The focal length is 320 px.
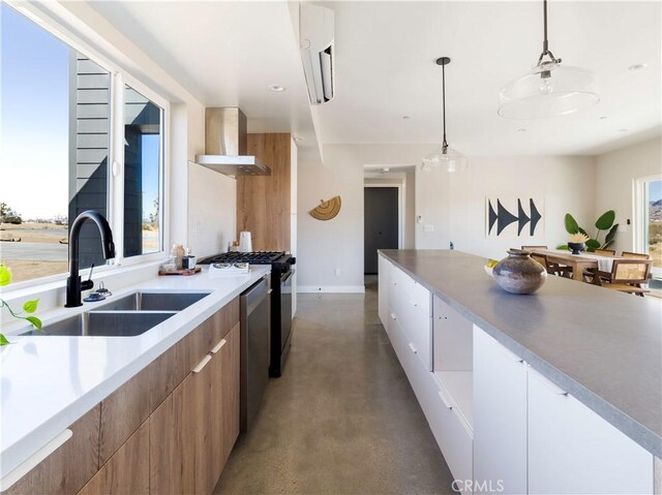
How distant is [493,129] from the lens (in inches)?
193

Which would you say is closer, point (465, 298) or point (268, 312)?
point (465, 298)

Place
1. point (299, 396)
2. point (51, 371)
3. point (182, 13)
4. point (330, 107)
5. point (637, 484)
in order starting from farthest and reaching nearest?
point (330, 107) → point (299, 396) → point (182, 13) → point (51, 371) → point (637, 484)

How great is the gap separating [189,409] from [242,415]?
26.8 inches

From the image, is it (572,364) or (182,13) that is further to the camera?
(182,13)

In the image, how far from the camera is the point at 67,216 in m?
1.61

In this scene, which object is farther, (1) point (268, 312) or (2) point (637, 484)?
(1) point (268, 312)

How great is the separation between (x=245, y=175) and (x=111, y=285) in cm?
202

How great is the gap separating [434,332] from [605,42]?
2905mm

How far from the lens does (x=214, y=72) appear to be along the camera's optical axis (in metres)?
2.31

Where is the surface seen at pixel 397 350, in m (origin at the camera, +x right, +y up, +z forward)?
(0.56, -0.86, 2.68)

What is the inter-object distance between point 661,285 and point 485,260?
3913 millimetres

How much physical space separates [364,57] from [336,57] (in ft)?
0.81

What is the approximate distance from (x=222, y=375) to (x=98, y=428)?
2.62 ft

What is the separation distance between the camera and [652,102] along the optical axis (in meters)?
3.90

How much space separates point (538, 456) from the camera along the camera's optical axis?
82 centimetres

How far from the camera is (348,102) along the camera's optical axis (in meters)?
3.90

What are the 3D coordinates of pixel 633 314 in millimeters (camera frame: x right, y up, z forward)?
(1066, -237, 1133)

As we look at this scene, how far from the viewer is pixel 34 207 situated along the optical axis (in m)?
1.43

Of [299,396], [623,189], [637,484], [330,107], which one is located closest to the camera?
[637,484]

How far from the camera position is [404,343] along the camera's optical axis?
7.76 feet

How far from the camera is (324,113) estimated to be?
4.24 meters

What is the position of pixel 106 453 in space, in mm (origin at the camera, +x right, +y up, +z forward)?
(-482, -441, 688)
